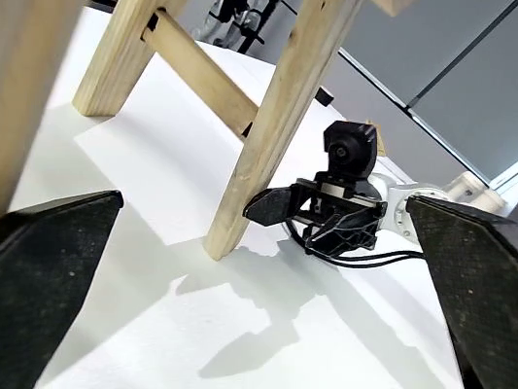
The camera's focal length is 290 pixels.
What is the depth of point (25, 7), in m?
0.05
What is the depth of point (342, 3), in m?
0.17
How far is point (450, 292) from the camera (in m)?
0.07
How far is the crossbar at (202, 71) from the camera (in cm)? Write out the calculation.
Actual span ≈ 2.9 cm
Edge pixels: (188, 86), (213, 61)
Span in the image = sqrt((213 - 188)^2 + (86 - 61)^2) = 35 px
Depth = focal length * actual span / span in the image = 290 * 2.9 / 35 = 24.0 cm
